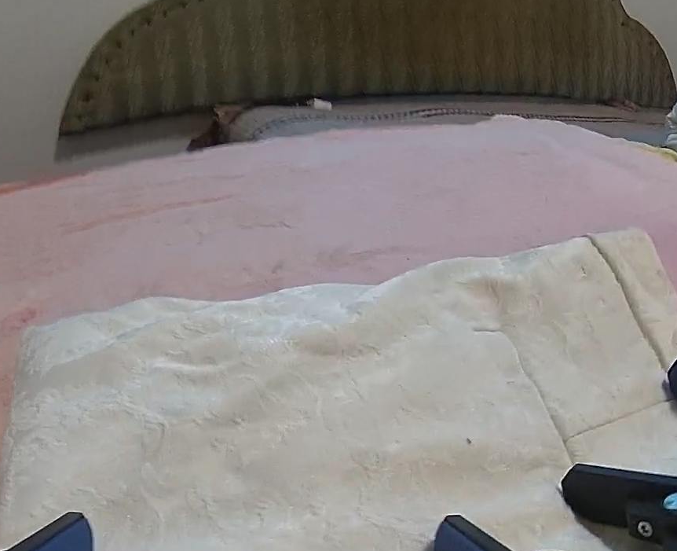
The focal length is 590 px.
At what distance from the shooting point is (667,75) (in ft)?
6.46

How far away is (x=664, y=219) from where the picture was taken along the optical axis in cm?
48.6

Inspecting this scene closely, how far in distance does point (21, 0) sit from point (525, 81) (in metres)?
1.46

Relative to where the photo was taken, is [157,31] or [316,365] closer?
[316,365]

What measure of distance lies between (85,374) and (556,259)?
196mm

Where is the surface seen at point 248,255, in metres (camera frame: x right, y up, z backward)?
(-0.059, 0.014, -0.388)

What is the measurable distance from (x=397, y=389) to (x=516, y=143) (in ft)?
2.09

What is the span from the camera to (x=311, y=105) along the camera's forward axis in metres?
1.37

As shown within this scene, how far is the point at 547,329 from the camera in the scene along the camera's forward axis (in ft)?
0.74

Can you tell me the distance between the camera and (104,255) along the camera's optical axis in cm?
40.2

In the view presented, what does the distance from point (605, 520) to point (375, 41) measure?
154.5 centimetres

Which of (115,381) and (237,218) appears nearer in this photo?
(115,381)

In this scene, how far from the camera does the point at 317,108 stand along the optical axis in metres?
1.34

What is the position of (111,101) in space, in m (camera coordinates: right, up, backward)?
(-0.535, 0.447, -1.321)

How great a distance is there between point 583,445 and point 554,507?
31mm

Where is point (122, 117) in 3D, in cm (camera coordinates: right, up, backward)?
(-51.3, 40.6, -134.2)

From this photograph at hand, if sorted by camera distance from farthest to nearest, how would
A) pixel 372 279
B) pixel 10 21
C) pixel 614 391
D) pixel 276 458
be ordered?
1. pixel 10 21
2. pixel 372 279
3. pixel 614 391
4. pixel 276 458

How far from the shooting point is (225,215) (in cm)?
46.9

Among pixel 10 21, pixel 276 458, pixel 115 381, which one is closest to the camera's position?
pixel 276 458

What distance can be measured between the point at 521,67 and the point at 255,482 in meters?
1.83

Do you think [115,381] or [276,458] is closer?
[276,458]

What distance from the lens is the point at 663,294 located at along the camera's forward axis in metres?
0.24

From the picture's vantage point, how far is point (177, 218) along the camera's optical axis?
1.529 feet
